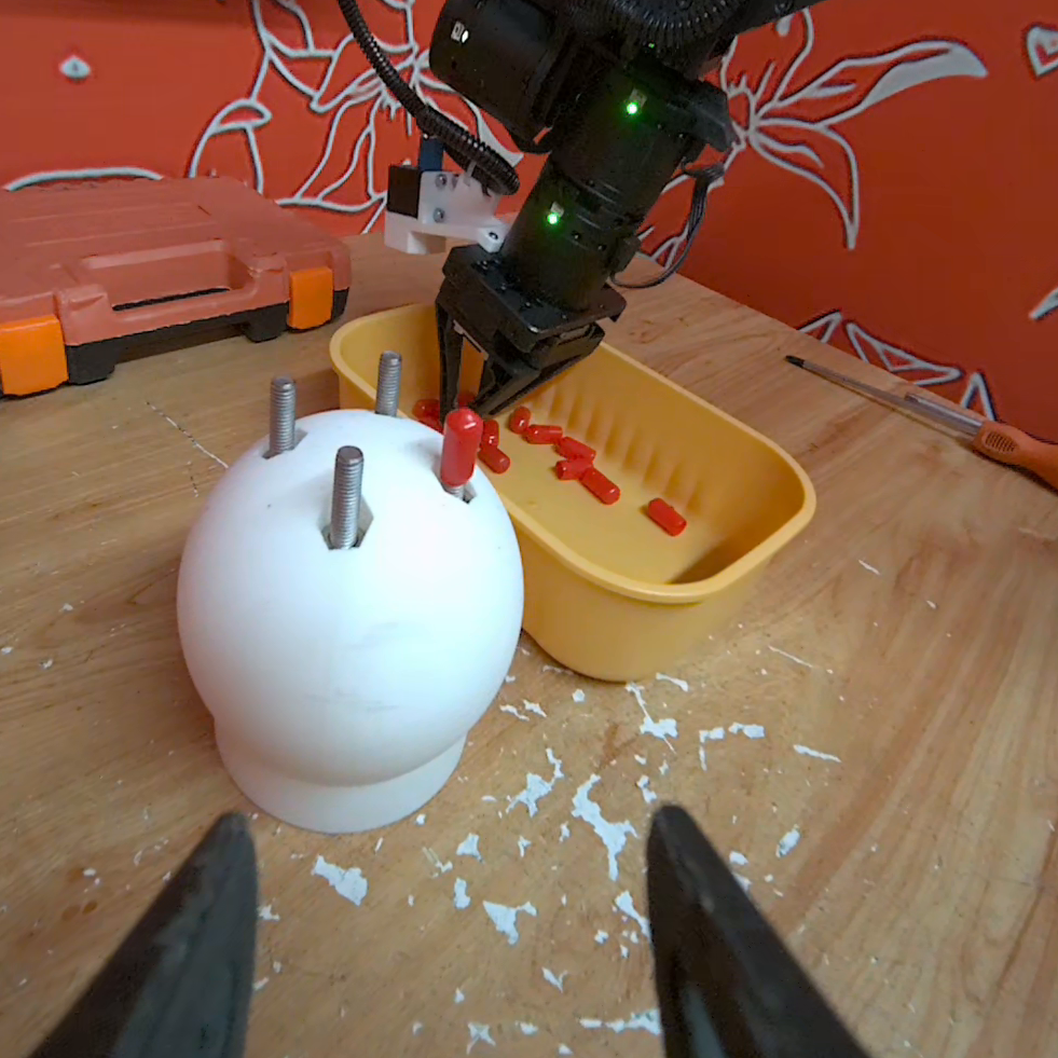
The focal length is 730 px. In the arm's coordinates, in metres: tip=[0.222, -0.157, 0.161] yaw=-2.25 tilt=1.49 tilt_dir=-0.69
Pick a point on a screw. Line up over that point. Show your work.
Screw: at (351, 456)
Where the gripper would land: below the image
Offset right in the image ≈ -0.023 m
Offset up in the image ≈ 0.107 m
Image right, in the arm's axes = (cos(yaw), sin(yaw)) = (cos(-2.25), sin(-2.25)) = (-0.628, -0.778)
Image up, in the arm's axes = (-sin(yaw), cos(yaw)) = (0.778, -0.628)
Move = offset right × image right + offset up × image up = -0.023 × (-0.628, -0.778) + 0.107 × (0.778, -0.628) = (0.098, -0.049) m
New position = tip + move = (0.222, -0.157) + (0.098, -0.049) = (0.320, -0.206) m
Length of the move = √(0.098² + (-0.049)²) = 0.110 m
Already lined up (within 0.02 m)? 0.110 ≥ 0.02, so no
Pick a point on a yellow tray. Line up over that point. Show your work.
Yellow tray: at (631, 591)
Where the gripper would land: below the image
Offset right in the image ≈ 0.079 m
Offset up in the image ≈ 0.145 m
Image right, in the arm's axes = (cos(yaw), sin(yaw)) = (cos(-2.25), sin(-2.25)) = (-0.628, -0.778)
Image up, in the arm's axes = (-sin(yaw), cos(yaw)) = (0.778, -0.628)
Move = offset right × image right + offset up × image up = 0.079 × (-0.628, -0.778) + 0.145 × (0.778, -0.628) = (0.063, -0.153) m
New position = tip + move = (0.222, -0.157) + (0.063, -0.153) = (0.285, -0.310) m
Length of the move = √(0.063² + (-0.153)²) = 0.165 m
Already lined up (within 0.02 m)? 0.165 ≥ 0.02, so no
